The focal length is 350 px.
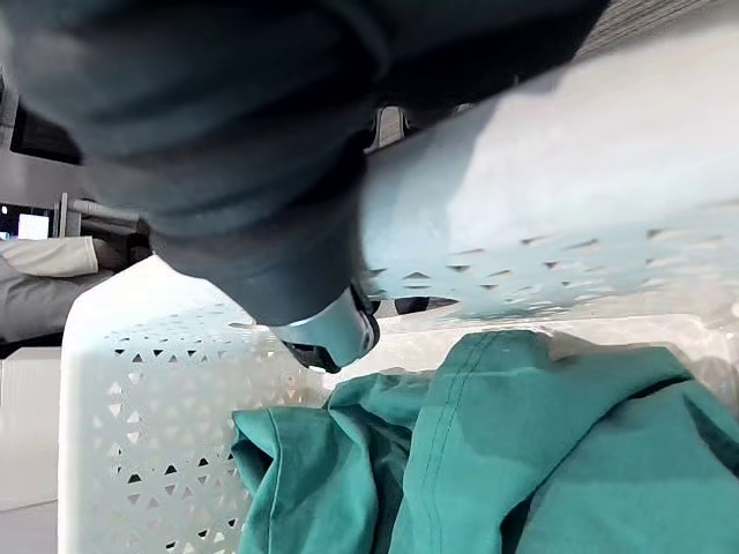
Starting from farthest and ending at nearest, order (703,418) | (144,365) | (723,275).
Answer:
(144,365)
(703,418)
(723,275)

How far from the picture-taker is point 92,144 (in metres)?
0.046

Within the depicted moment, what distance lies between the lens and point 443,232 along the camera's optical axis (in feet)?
0.216

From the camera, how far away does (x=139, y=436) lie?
0.182 meters

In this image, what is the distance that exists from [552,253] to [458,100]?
0.034 metres

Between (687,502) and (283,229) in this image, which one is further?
(687,502)

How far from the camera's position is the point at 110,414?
0.172 meters

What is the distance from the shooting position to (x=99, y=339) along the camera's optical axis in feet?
0.539

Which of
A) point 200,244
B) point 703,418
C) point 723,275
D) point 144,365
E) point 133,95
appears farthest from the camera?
point 144,365

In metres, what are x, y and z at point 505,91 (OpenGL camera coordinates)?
(0.024, 0.033, -0.058)

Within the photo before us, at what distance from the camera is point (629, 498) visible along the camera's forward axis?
3.93 inches

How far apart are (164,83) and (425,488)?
138 millimetres

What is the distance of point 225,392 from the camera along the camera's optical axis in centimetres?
21.0

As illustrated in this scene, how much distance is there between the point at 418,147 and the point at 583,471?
0.111m

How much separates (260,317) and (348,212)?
32 mm

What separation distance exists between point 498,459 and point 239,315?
98mm

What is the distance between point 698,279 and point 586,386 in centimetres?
4.7

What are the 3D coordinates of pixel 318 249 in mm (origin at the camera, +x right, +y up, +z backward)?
(-8, 7, -62)

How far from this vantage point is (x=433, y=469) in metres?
0.126

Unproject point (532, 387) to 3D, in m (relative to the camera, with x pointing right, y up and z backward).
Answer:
(0.058, -0.033, -0.118)

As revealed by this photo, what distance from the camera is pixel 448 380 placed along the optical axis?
5.24 inches

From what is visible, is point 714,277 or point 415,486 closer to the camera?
point 714,277

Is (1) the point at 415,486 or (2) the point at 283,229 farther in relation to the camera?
(1) the point at 415,486
